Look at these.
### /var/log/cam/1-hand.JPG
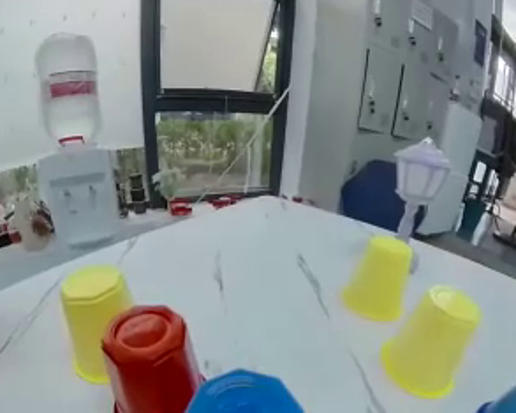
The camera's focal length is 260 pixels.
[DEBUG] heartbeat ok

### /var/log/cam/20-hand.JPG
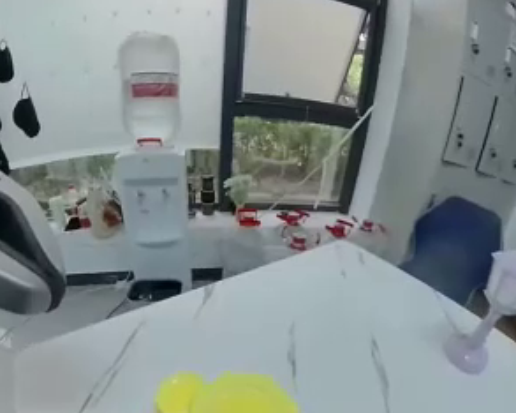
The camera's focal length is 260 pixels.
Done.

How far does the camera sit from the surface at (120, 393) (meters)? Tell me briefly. 0.22m or so.
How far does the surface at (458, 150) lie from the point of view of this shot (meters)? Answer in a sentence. It's 1.23m away.
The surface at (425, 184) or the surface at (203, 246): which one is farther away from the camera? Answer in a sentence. The surface at (203, 246) is more distant.
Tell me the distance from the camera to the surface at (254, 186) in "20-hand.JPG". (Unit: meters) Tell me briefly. Roughly 1.91m from the viewpoint.
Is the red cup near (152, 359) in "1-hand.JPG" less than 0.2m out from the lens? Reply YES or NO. YES
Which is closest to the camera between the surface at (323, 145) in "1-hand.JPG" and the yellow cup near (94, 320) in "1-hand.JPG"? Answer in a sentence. The yellow cup near (94, 320) in "1-hand.JPG" is closest.
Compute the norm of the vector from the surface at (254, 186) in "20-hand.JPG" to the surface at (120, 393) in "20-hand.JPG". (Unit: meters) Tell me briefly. approx 1.73m
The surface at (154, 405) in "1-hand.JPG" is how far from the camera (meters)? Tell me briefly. About 0.10m from the camera.
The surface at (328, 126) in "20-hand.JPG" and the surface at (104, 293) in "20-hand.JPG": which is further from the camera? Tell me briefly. The surface at (328, 126) in "20-hand.JPG", I'd say.
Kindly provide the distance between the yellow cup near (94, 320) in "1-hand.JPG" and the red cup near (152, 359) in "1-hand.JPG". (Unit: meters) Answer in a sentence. I get 0.08m.
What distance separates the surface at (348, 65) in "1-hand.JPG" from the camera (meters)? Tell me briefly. Looks like 1.43m.
